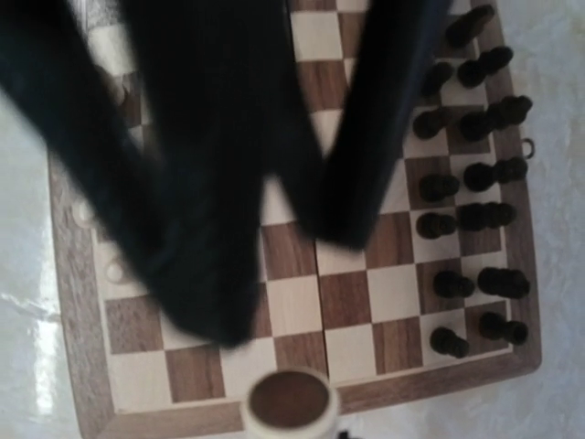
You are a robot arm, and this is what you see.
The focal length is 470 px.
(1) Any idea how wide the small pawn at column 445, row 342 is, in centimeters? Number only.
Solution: 1.3
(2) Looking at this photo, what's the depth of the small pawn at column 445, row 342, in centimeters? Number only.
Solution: 25.2
